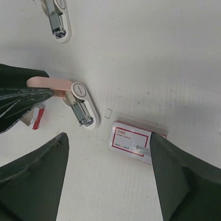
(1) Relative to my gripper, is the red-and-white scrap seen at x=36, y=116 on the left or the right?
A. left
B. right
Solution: A. left
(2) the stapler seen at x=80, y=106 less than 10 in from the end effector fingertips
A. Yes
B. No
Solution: A. Yes
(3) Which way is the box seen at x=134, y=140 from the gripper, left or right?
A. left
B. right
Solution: B. right
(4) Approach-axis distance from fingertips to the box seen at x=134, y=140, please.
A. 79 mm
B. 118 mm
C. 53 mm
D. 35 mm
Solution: C. 53 mm
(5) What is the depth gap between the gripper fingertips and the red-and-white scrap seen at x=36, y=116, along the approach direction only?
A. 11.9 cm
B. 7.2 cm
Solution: A. 11.9 cm
